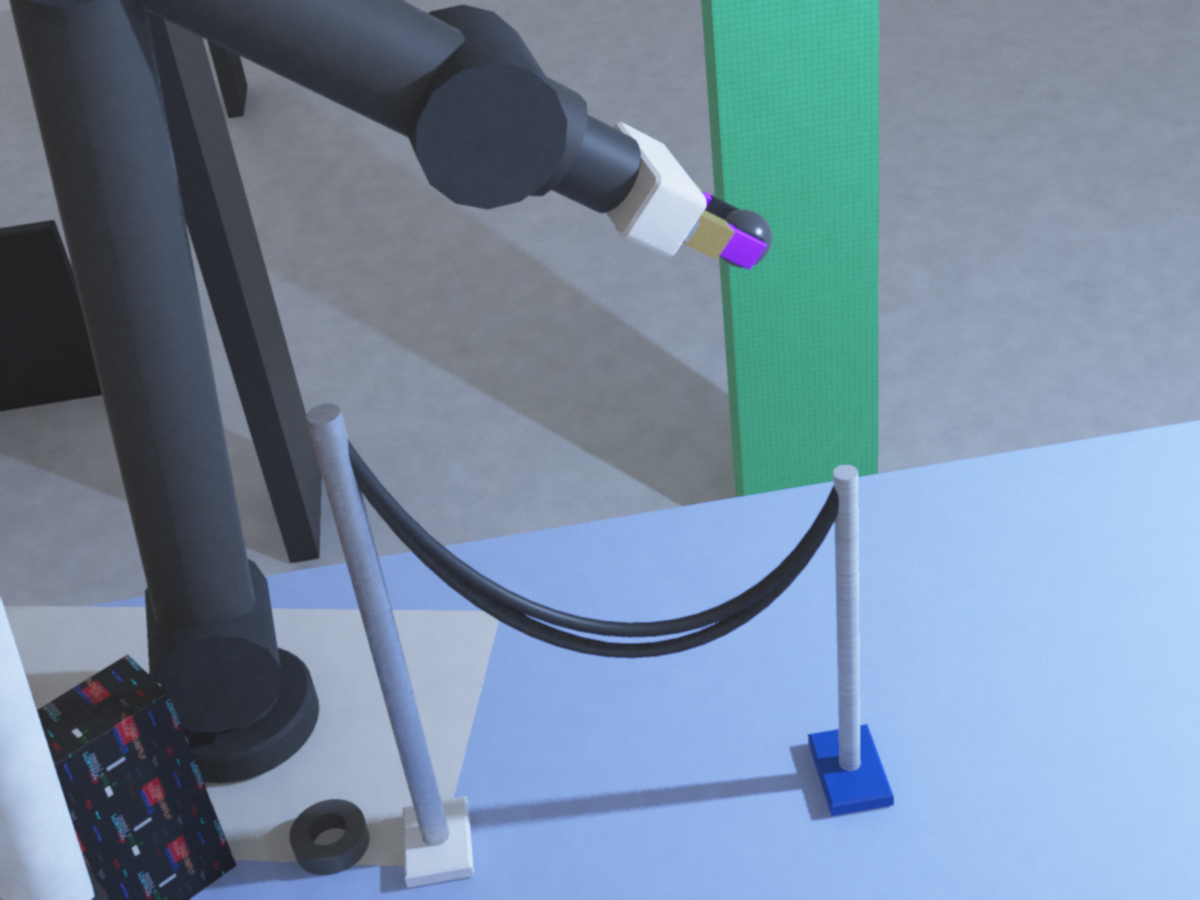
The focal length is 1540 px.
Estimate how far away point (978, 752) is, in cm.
126.8
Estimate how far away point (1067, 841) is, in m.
1.189
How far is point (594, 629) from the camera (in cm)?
112.3
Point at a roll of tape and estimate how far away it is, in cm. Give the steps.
Position in the image: (335, 851)
Edges: (292, 849), (366, 824)
Span in pixels = √((366 − 292)² + (849 − 824)²) = 78 px
Actual span ≈ 6.1 cm
Depth = focal length × actual span ÷ span in pixels = 1540 × 6.1 ÷ 78 = 120.4 cm
